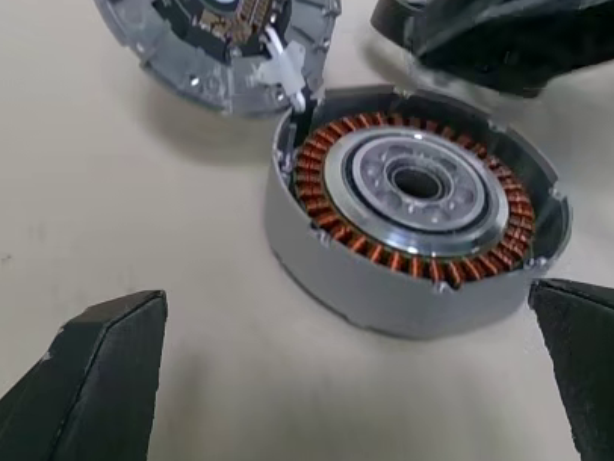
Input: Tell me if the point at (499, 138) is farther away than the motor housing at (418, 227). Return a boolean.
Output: true
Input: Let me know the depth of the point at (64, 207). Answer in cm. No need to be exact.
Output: Approximately 17 cm.
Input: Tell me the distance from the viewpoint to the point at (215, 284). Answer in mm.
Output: 164 mm, roughly.
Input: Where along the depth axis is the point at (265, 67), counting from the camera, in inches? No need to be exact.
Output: Its depth is about 7 in.
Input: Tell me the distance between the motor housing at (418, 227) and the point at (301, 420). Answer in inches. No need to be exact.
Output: Estimated: 2 in.
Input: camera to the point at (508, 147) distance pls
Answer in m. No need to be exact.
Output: The camera is 0.19 m from the point at (508, 147).
